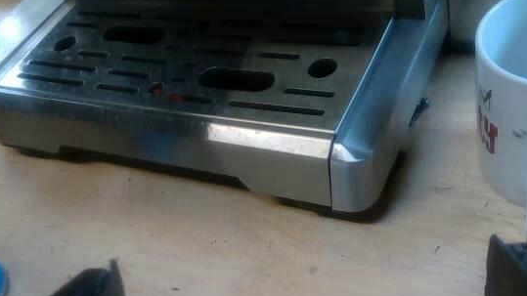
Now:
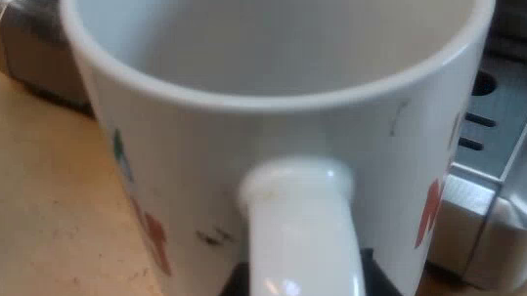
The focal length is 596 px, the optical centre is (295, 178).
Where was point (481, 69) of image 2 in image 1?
[329, 57]
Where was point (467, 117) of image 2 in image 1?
[318, 94]
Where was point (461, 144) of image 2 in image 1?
[312, 114]
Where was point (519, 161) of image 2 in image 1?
[351, 116]
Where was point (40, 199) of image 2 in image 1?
[38, 227]
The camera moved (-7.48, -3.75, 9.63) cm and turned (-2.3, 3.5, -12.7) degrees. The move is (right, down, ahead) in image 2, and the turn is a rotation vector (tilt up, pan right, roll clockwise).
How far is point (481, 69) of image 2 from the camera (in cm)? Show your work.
In image 1: (329, 57)
Lens distortion: small
Without the rotation = (329, 57) rotated by (2.3, -3.5, 12.7) degrees = (322, 39)
Parallax in x = 322 - 481 = -159 px
Pixels from centre = 322 - 295 = 27 px
Depth = (focal length * move right - pixels from centre * move ahead) / parallax = (596 * (-7.48) - 27 * 9.63) / (-159) = (-4458.08 - 260.01) / (-159) = -4718.09 / (-159) = 29.7 cm
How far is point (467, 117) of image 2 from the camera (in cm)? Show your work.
In image 1: (318, 94)
Lens distortion: small
Without the rotation = (318, 94) rotated by (2.3, -3.5, 12.7) degrees = (303, 73)
Parallax in x = 303 - 467 = -164 px
Pixels from centre = 303 - 295 = 8 px
Depth = (focal length * move right - pixels from centre * move ahead) / parallax = (596 * (-7.48) - 8 * 9.63) / (-164) = (-4458.08 - 77.04) / (-164) = -4535.12 / (-164) = 27.7 cm
